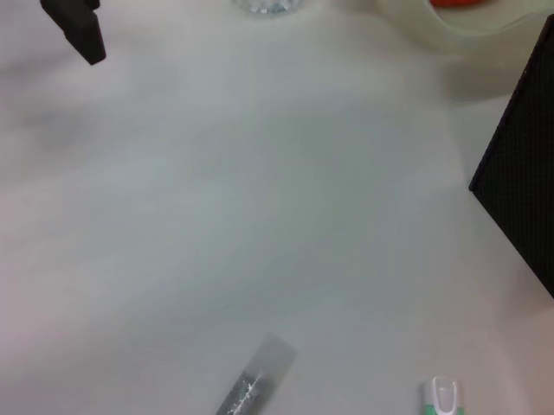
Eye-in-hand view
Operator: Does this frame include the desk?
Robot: Yep
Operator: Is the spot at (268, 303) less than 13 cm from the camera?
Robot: Nope
